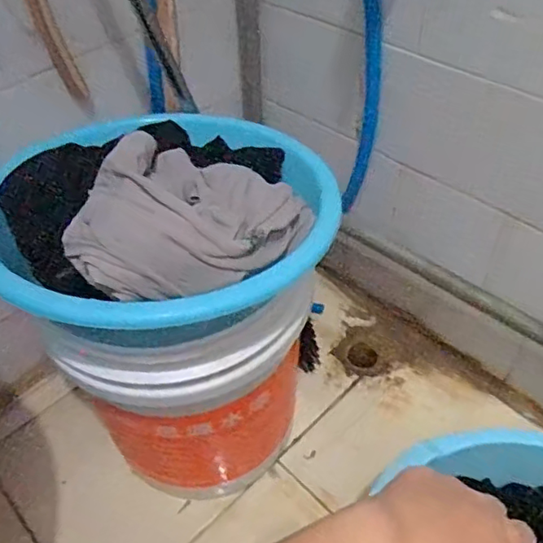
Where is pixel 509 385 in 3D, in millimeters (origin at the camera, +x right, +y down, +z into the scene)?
(342, 164, 844)

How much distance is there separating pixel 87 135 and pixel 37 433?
0.491m

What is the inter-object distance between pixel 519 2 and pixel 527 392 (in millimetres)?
527

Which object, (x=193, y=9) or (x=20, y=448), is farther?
(x=20, y=448)

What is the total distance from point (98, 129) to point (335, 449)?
53.2 cm

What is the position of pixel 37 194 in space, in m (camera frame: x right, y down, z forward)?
(-0.229, -0.075, 0.553)

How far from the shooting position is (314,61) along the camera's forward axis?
0.797 meters

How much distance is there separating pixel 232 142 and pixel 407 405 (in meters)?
0.464

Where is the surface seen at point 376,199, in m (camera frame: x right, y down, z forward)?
(0.146, -0.100, 0.801)

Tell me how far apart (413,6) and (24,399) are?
75.1 centimetres

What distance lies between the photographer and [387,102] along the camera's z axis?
714mm

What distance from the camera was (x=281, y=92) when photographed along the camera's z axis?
32.71 inches

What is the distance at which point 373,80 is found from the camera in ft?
2.303

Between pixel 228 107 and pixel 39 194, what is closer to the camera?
pixel 39 194

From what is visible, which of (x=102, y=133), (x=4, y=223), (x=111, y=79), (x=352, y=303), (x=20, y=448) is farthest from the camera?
(x=352, y=303)

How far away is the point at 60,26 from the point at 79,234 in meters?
0.335

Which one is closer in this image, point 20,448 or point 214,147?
point 214,147

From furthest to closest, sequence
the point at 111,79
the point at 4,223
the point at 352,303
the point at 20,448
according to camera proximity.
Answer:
the point at 352,303 > the point at 20,448 > the point at 111,79 > the point at 4,223

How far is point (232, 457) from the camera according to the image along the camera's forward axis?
768mm

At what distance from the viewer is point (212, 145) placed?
64.9 cm

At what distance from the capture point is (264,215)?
48.3cm

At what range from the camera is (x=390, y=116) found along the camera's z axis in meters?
0.724

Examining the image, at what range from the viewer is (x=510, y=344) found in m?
0.828
